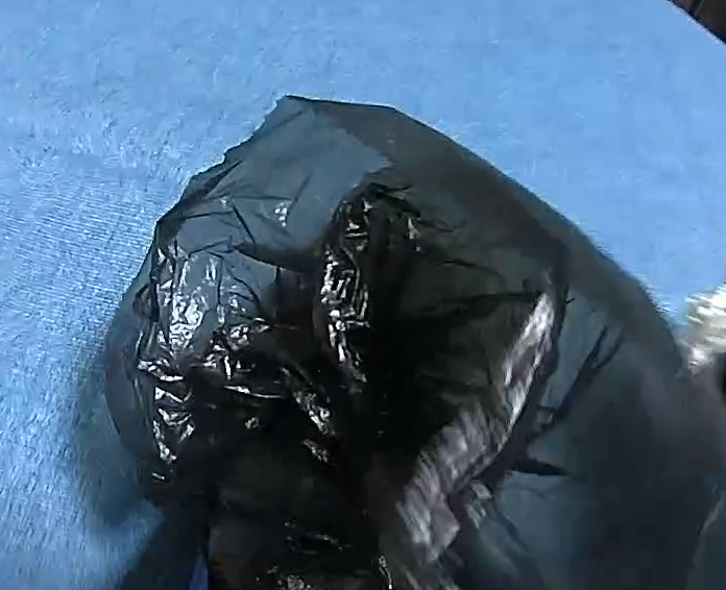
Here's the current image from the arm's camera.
Compute the depth of the spot at column 377, row 335 in camera coordinates.
Options: 5cm | 8cm | 2cm | 1cm
8cm

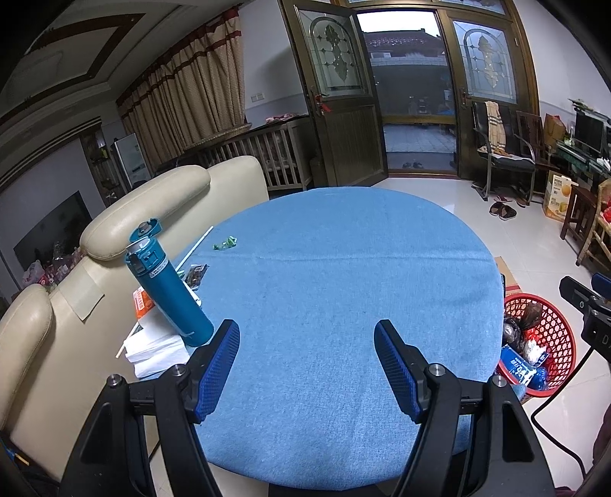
Compute the depth of the spot at column 393, row 409 in camera coordinates.
Options: 23cm | 51cm | 16cm | 35cm
23cm

